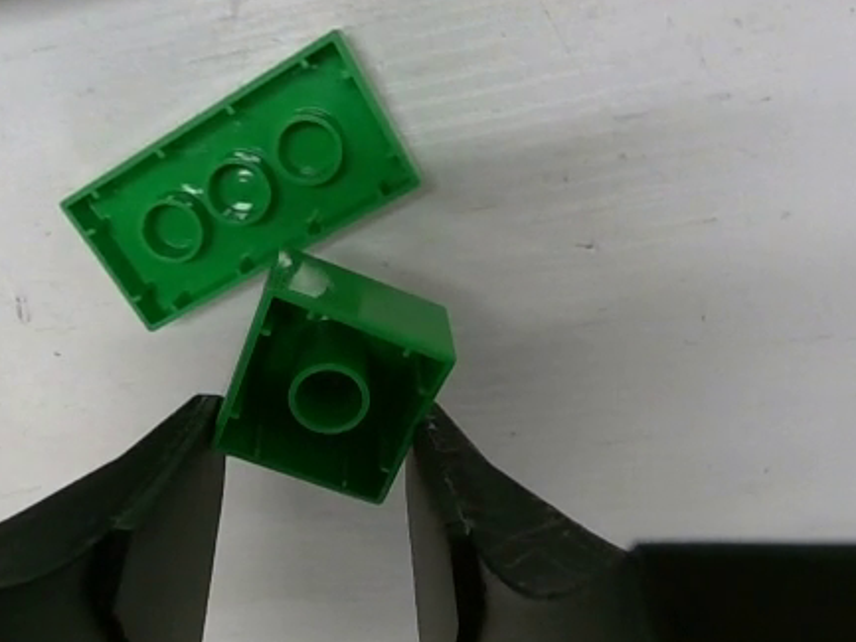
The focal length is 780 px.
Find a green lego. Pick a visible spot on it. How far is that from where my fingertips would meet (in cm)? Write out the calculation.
Where the fingertips would meet: at (315, 417), depth: about 14.9 cm
Green lego: at (346, 360), depth: about 13.0 cm
Ahead = object depth - fingertip depth = 13.0 - 14.9 = -1.9 cm
Right of the fingertips: about 0.6 cm
Down from the fingertips: about -1.2 cm
Straight-line distance = sqrt(ahead^2 + right^2 + down^2) = sqrt((-1.9)^2 + 0.6^2 + (-1.2)^2) = 2.3 cm
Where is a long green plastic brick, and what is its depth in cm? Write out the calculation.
Location: (293, 155)
Opposite edges: (101, 260), (380, 106)
Size in pixels = sqrt((380 - 101)^2 + (260 - 106)^2) = 319 px
Physical size: about 6.3 cm
Distance from the camera = focal length * physical size / size in pixels = 780 * 6.3 / 319 = 15.4 cm
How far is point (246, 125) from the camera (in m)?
0.147
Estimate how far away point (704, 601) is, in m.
0.032
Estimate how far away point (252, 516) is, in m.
0.193
